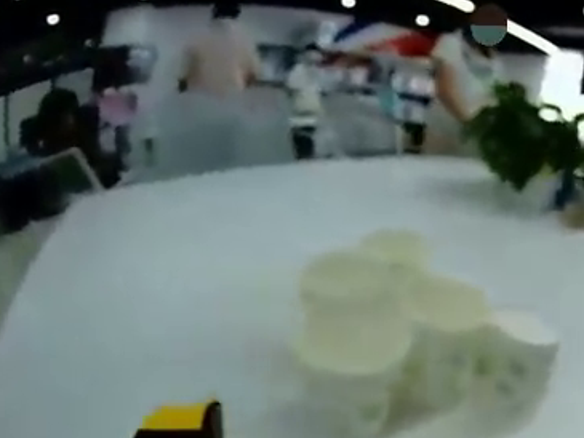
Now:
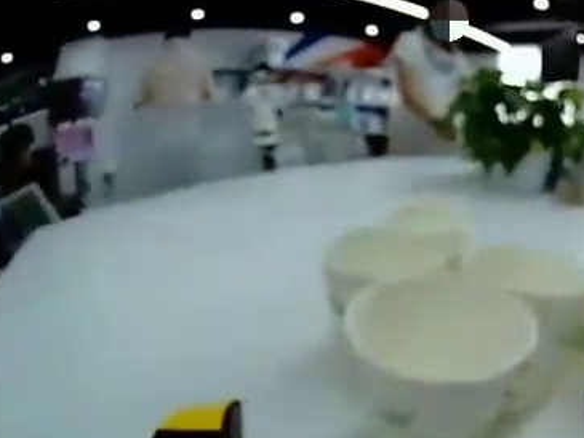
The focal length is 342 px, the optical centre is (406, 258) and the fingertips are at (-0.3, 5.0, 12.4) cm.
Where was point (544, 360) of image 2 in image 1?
[435, 380]
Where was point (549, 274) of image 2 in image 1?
[457, 309]
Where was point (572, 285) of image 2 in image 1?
[466, 322]
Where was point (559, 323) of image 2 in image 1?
[446, 352]
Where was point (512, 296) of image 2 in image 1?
[411, 325]
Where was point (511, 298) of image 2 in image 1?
[409, 327]
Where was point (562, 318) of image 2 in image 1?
[448, 349]
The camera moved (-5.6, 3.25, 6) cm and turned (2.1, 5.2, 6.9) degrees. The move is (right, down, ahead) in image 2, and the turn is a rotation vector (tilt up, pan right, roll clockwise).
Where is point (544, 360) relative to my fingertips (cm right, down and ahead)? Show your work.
In image 1: (435, 380)
Lens distortion: too large to triangulate
Depth ≈ 16.1 cm
Right of the camera ≈ 7.1 cm
Down from the camera ≈ 5.2 cm
From the fingertips = (right, down, depth) - fingertips = (7.1, 5.2, 16.1) - (-0.3, 5.0, 12.4) = (7.4, 0.2, 3.7) cm
Between the fingers? no
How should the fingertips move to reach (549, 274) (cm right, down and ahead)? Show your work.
In image 1: (457, 309)
Lens distortion: too large to triangulate
Depth ≈ 16.8 cm
Right of the camera ≈ 7.5 cm
Down from the camera ≈ 0.8 cm
From the fingertips = (right, down, depth) - fingertips = (7.5, 0.8, 16.8) - (-0.3, 5.0, 12.4) = (7.8, -4.2, 4.4) cm
Between the fingers? no
